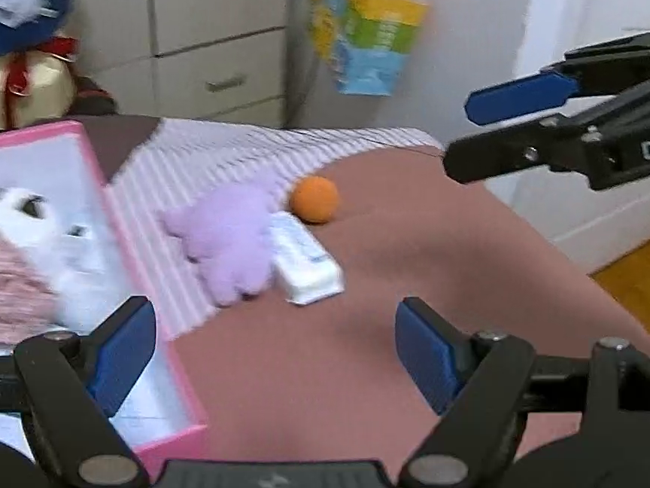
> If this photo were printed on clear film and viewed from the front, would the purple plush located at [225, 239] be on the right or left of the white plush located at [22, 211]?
right
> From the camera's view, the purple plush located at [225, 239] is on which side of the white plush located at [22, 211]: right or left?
right
